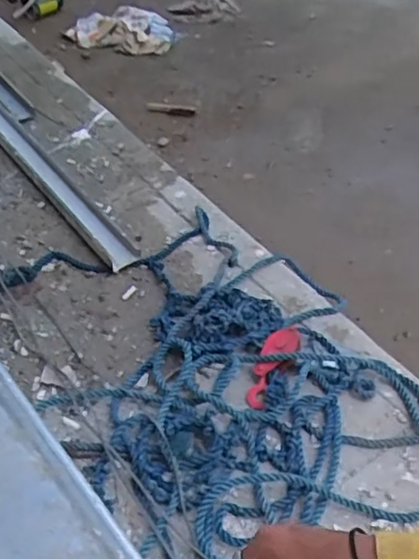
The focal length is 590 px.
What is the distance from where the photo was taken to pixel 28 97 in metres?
2.569

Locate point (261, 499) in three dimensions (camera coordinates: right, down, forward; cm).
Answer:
(11.1, 47.0, 126.2)

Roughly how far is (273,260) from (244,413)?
54.3 cm

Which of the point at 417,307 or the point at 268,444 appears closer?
the point at 268,444

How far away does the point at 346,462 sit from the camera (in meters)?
1.329

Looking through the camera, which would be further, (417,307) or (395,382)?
(417,307)

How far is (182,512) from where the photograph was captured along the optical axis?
1.244m

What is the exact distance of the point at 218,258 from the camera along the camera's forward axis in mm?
1806

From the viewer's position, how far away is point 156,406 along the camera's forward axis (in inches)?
56.10

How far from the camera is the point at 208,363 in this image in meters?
1.500

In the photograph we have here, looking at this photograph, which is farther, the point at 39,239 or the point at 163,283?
the point at 39,239

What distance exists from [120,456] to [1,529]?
901mm

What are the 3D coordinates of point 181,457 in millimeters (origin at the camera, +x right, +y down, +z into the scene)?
(-61, 397, 1317)

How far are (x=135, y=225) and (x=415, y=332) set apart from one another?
958 mm

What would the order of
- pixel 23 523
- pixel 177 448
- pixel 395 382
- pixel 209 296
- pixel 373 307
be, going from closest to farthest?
pixel 23 523 → pixel 177 448 → pixel 395 382 → pixel 209 296 → pixel 373 307

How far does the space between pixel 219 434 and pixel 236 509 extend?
172 millimetres

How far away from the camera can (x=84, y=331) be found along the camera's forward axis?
5.362 feet

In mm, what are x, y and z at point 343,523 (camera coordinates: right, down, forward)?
(286, 518, 1252)

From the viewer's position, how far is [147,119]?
2708 millimetres

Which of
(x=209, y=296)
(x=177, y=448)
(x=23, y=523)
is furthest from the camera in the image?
(x=209, y=296)

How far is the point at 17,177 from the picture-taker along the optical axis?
2143 millimetres

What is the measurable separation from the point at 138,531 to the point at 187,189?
1.180m

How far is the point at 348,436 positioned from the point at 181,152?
1.559 meters
